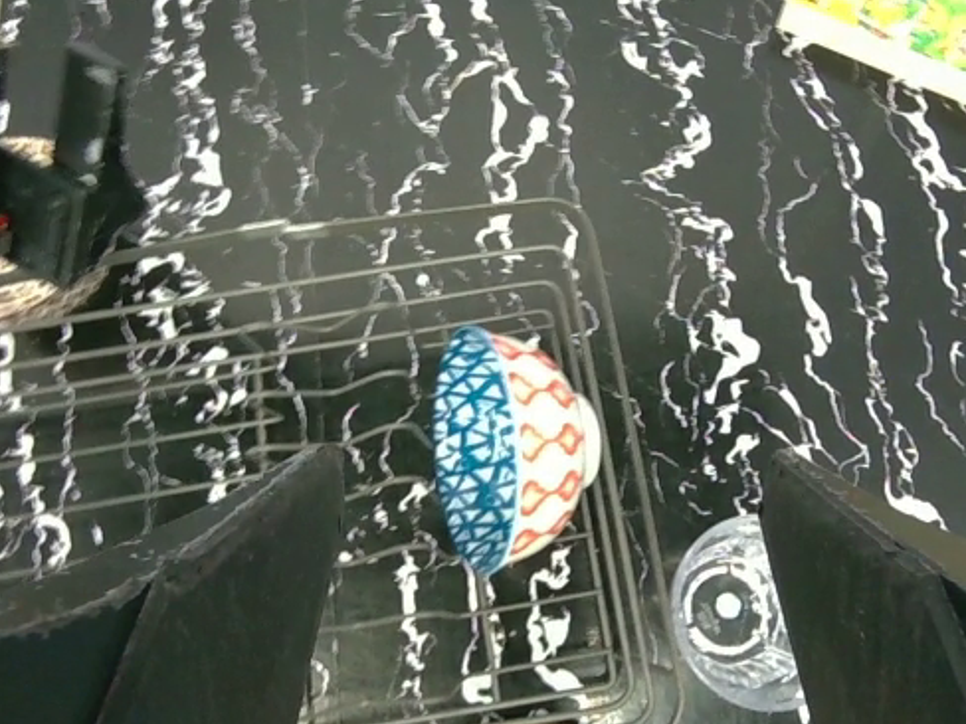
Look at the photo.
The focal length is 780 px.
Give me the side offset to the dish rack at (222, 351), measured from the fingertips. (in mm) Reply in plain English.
To be in line with the dish rack at (222, 351), the fingertips should slide 200 mm left.
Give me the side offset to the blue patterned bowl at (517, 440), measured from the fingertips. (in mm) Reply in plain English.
To be in line with the blue patterned bowl at (517, 440), the fingertips should slide 13 mm left.
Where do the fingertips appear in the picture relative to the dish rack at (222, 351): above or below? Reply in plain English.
In the picture, the fingertips are below the dish rack at (222, 351).
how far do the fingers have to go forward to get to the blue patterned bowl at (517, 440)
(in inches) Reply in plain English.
Depth-wise, along the approach, the blue patterned bowl at (517, 440) lies in front of the fingers by 4.1 in.
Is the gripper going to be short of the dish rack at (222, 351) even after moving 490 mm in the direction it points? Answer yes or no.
no
